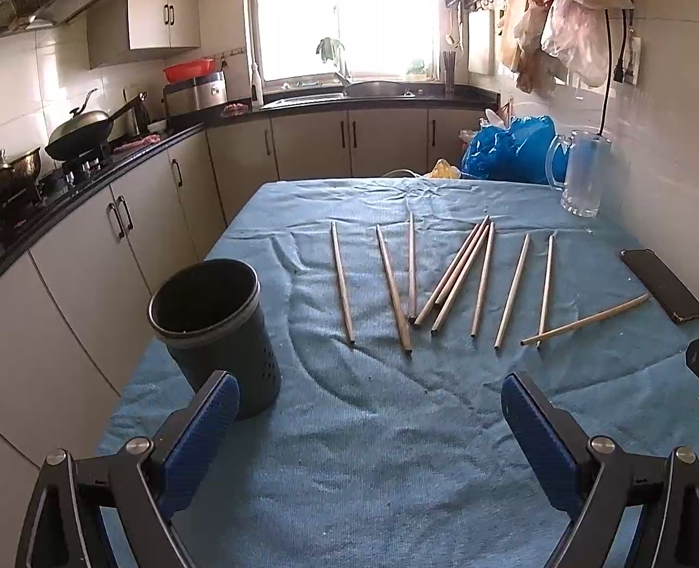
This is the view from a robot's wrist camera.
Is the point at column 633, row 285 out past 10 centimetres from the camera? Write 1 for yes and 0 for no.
1
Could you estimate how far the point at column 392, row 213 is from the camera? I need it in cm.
51.2 centimetres
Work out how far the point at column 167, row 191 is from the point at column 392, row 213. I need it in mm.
1101 millimetres
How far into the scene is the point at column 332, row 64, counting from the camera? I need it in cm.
153.8 centimetres
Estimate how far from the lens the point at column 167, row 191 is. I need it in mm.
1195 millimetres
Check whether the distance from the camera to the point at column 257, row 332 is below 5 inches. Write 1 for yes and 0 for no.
0
